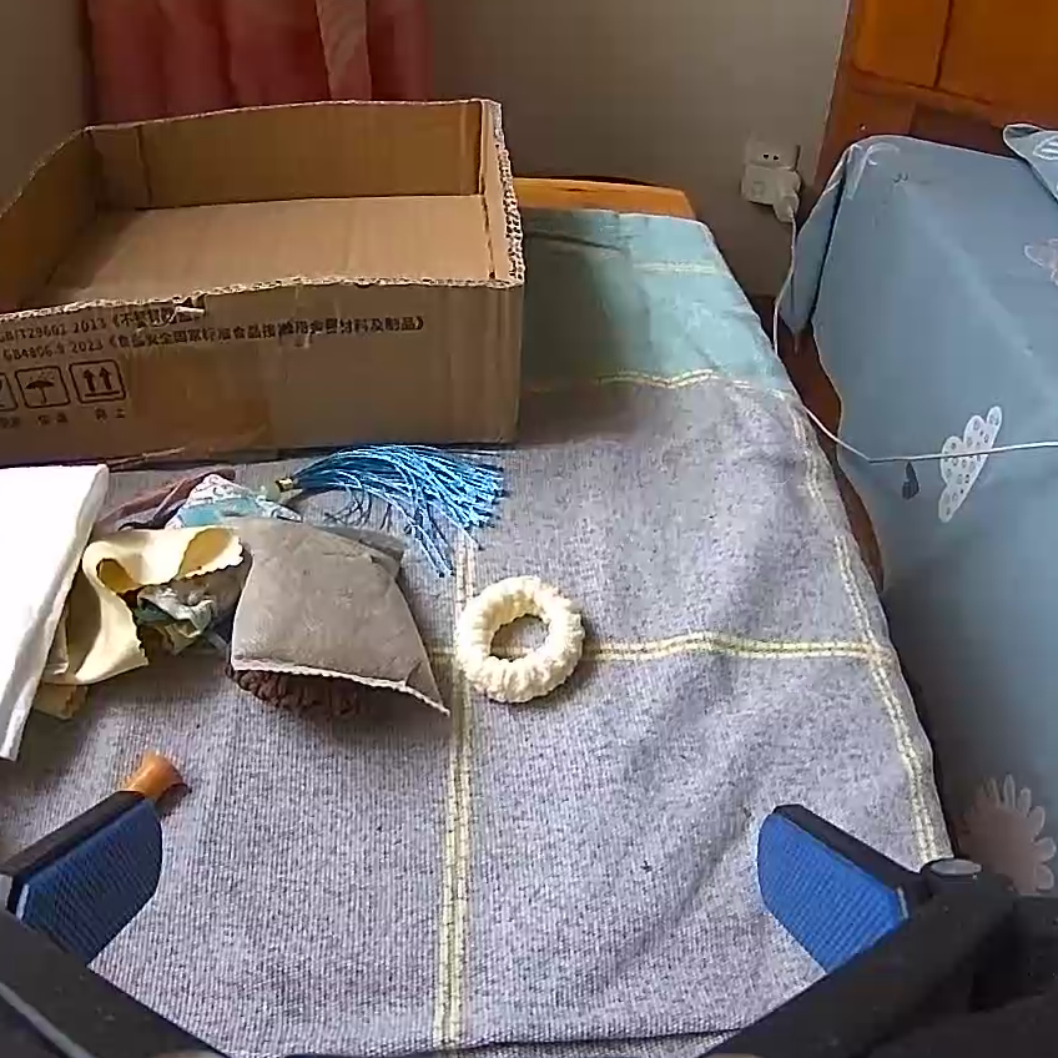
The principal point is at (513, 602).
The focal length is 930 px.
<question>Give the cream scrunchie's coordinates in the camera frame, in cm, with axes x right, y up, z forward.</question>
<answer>(2.5, -2.4, 29.4)</answer>
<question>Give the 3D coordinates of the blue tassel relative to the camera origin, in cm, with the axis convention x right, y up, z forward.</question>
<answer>(-1.2, 3.9, 36.1)</answer>
